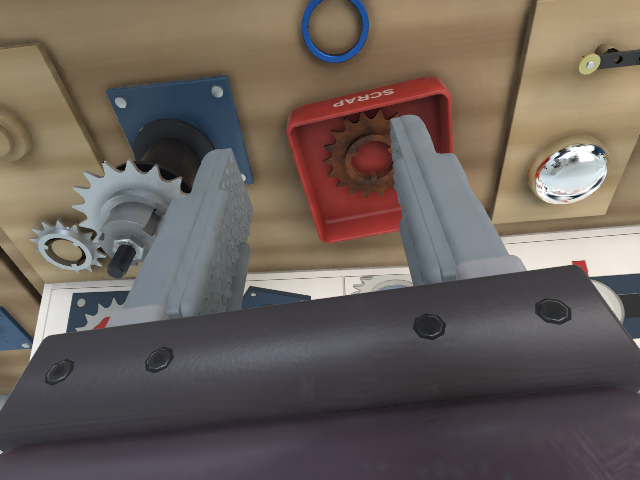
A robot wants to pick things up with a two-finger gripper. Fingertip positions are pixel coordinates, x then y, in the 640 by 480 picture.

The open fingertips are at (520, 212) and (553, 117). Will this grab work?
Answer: No

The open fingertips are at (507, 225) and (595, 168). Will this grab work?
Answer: No

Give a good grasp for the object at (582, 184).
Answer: [[521, 199], [615, 134]]

